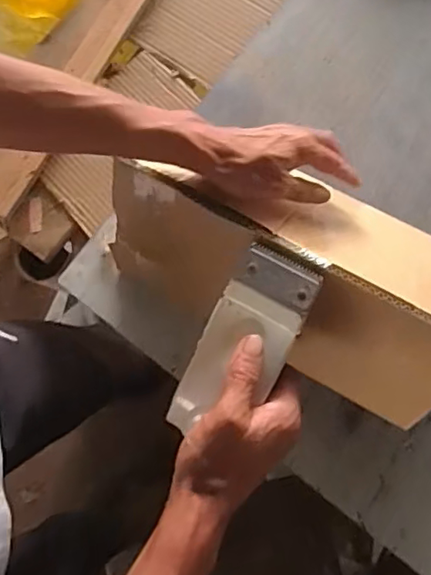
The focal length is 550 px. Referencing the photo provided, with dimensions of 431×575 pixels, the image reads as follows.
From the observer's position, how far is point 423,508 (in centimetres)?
58.9

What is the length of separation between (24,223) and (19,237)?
1.6 cm

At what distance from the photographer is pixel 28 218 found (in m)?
0.68

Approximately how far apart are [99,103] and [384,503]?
471mm

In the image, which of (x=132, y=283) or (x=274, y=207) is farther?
(x=132, y=283)

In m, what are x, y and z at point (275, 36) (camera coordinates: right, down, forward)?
(0.074, -0.319, 0.641)

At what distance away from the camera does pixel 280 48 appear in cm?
63.9

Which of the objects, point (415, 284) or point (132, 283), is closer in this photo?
point (415, 284)

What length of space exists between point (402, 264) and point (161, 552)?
0.943ft

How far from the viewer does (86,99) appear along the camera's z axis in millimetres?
396

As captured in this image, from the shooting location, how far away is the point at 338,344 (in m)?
0.51

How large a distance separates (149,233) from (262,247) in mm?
195

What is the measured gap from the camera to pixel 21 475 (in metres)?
1.41

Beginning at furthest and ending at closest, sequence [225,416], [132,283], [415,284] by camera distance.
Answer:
[132,283] > [415,284] > [225,416]

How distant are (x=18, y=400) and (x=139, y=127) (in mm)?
334

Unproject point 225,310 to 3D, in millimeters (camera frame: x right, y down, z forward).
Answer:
(10, 13, 446)

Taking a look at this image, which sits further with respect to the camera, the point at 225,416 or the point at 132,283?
the point at 132,283

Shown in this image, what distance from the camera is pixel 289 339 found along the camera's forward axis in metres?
0.44

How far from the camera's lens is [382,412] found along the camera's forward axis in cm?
58.2

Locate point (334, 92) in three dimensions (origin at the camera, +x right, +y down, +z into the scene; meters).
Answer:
(0.144, -0.237, 0.623)

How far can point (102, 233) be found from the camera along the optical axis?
2.179 ft

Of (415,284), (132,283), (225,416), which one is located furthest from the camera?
(132,283)

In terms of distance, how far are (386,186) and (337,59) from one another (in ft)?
0.57
